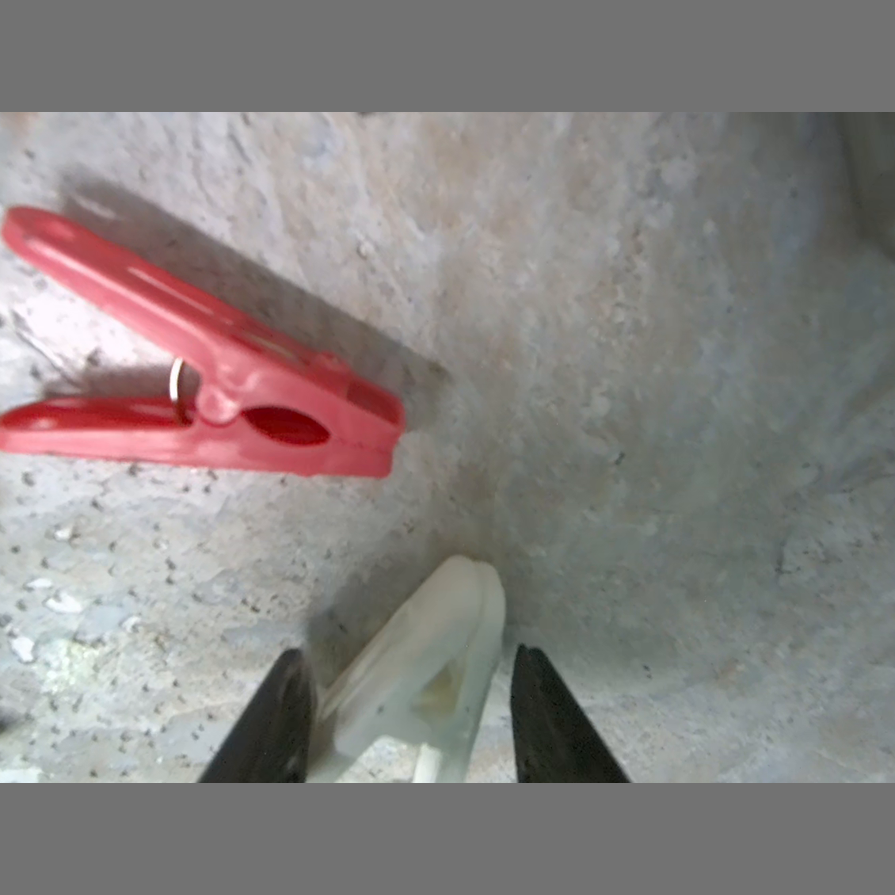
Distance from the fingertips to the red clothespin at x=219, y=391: six centimetres.
